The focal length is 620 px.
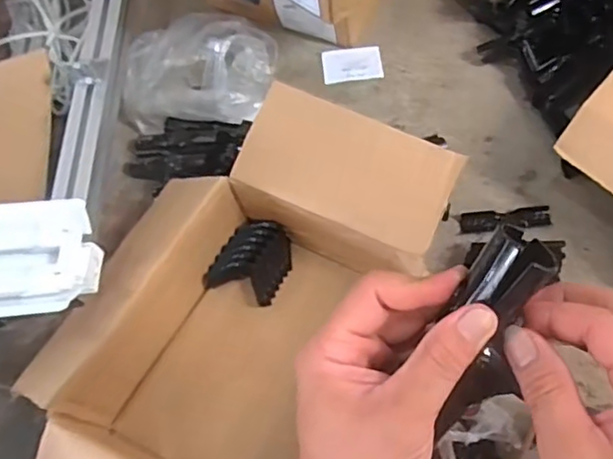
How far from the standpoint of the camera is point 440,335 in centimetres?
28.8

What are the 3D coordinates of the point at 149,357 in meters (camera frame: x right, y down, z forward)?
(-0.183, 0.155, 0.832)

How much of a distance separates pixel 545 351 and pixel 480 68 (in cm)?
78.5

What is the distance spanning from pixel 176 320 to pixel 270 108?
29.4cm

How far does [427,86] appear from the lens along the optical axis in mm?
987

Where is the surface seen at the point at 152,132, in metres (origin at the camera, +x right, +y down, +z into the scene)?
(-0.220, -0.148, 0.996)

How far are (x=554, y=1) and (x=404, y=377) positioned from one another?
2.778ft

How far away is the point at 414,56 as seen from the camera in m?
1.024

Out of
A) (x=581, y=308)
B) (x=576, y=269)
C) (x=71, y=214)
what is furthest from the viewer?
(x=576, y=269)

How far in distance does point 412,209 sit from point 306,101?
0.187 meters

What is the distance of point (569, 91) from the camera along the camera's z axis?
0.894 meters

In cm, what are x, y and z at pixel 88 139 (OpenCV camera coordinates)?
(-25.8, -11.3, 83.9)

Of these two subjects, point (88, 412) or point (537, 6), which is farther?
point (537, 6)

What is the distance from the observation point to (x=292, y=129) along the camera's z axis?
2.535 feet

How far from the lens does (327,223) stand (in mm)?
794

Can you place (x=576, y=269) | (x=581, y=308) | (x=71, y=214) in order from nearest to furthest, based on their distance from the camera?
(x=581, y=308)
(x=71, y=214)
(x=576, y=269)

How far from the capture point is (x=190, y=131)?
3.195 ft

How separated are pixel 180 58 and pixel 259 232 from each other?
32.3 centimetres

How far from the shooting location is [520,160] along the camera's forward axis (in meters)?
0.888

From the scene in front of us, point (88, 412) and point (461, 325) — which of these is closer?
point (461, 325)

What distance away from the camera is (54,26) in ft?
3.578

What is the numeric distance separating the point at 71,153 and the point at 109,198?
0.575ft
